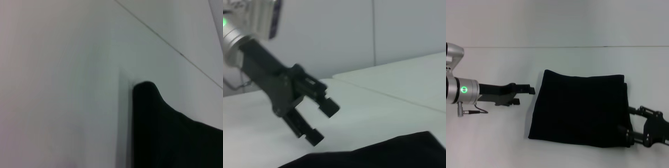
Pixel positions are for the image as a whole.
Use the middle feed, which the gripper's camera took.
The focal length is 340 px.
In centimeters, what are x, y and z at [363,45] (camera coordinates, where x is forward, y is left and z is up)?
(103.1, -8.5, 11.3)

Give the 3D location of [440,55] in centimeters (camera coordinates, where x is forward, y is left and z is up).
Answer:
(114.2, -35.4, 9.6)

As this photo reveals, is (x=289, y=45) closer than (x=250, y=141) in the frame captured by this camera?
No

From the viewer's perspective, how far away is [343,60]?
101.1 centimetres

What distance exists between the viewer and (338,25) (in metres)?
0.980

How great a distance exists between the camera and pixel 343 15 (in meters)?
0.981

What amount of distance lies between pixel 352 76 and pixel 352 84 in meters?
0.084

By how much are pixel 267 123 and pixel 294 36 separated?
360 mm

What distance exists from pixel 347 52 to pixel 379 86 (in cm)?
23.6

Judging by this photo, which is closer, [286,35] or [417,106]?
[417,106]

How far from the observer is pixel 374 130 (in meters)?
0.544

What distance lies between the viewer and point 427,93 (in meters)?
0.723

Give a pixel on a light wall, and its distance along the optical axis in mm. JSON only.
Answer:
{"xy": [414, 10], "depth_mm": 1094}

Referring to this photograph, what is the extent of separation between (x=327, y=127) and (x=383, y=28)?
0.558 m

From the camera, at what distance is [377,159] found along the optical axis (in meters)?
0.445

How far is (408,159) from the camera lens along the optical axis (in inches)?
17.10

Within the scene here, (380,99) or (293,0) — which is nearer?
(380,99)

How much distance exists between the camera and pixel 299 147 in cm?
50.9
